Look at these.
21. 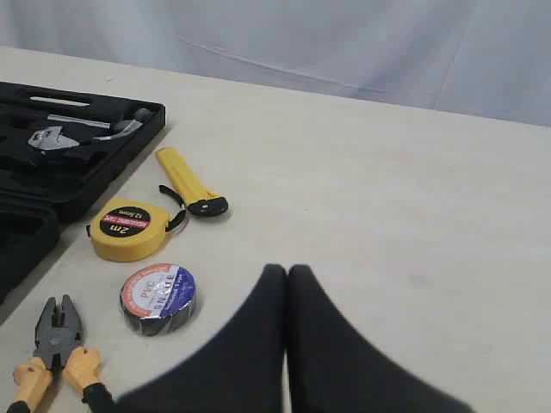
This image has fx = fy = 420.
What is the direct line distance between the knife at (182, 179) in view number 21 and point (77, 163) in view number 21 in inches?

4.3

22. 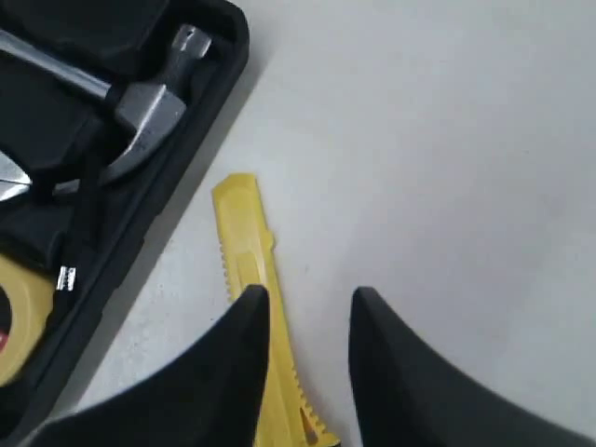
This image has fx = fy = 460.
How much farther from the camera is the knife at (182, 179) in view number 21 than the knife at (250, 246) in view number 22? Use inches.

8.8

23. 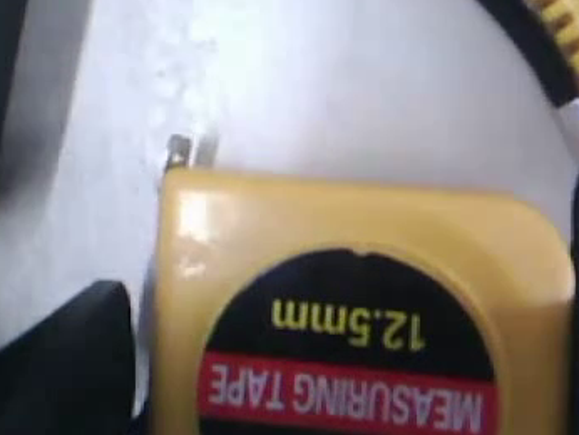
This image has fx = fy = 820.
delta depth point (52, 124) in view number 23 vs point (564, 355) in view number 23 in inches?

1.0

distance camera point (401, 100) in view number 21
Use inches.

34.0

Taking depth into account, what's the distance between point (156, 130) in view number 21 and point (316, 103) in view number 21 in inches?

9.7

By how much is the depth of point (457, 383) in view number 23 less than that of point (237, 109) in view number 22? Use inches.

4.9

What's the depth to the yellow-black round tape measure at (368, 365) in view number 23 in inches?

3.7

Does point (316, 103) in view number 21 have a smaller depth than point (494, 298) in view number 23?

No.

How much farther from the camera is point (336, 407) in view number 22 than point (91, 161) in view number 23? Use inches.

2.9

